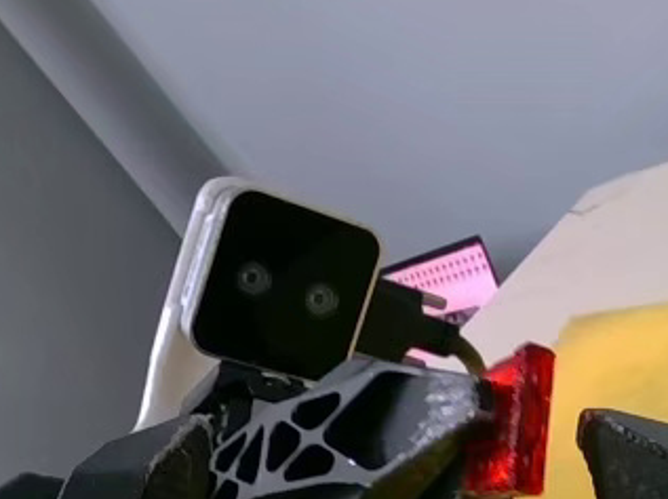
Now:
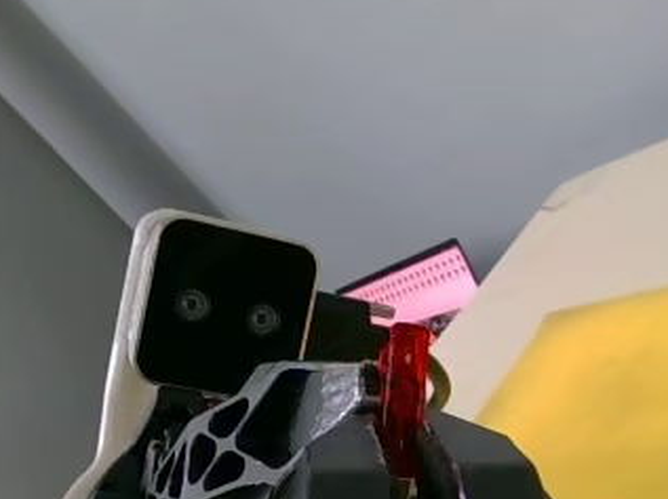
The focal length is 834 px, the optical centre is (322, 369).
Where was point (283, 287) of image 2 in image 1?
[343, 268]
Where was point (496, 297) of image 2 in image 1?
[518, 297]
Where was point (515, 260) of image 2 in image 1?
[540, 261]
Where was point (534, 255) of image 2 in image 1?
[560, 258]
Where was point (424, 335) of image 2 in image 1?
moved
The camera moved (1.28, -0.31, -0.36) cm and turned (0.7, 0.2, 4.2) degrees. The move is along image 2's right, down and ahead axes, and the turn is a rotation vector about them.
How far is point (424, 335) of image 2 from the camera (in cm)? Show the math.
Match in image 1: it moved, so can't triangulate
Depth ≈ 10.0 cm
